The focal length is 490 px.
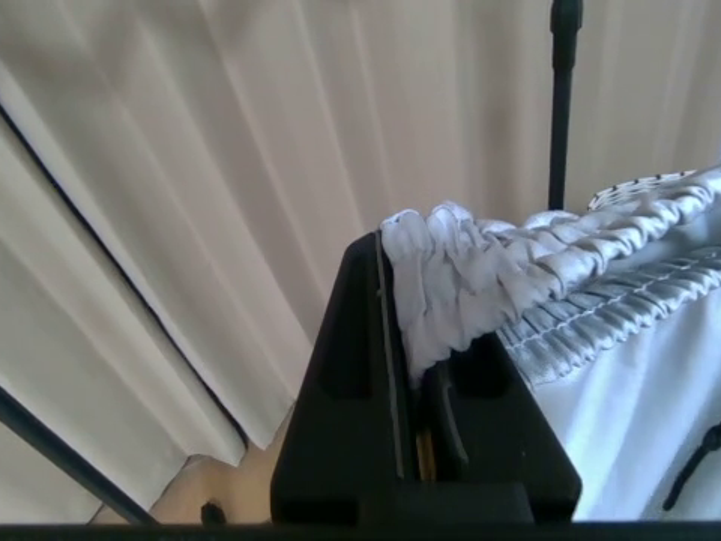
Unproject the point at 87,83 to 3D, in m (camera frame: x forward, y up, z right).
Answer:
(0.630, 0.241, -0.352)

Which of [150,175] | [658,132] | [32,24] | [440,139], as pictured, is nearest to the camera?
[32,24]

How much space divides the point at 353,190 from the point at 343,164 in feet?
0.18

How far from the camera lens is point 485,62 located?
825mm

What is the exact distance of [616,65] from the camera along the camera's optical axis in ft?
3.14

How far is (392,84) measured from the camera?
2.669 feet

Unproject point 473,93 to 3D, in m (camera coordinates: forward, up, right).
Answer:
(0.843, 0.301, 0.191)

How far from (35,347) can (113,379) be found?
0.562 feet

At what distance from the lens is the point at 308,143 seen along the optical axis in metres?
0.78

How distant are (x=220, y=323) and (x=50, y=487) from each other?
1.605 ft

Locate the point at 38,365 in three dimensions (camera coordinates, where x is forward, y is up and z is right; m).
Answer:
(0.791, -0.154, -0.522)

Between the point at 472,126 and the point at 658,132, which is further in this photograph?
the point at 658,132

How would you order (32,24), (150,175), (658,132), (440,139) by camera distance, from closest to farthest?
(32,24) < (150,175) < (440,139) < (658,132)

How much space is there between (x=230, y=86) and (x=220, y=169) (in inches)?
4.84

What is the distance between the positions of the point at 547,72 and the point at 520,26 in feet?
0.37

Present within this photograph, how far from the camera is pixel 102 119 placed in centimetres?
65.8

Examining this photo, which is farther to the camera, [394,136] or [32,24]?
[394,136]

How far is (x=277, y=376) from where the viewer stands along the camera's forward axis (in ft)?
3.56

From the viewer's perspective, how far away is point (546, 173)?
3.328ft

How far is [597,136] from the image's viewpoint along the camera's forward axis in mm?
1036

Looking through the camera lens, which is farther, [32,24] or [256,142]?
[256,142]

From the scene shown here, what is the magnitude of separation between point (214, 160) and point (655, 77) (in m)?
0.90

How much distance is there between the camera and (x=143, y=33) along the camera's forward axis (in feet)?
1.95
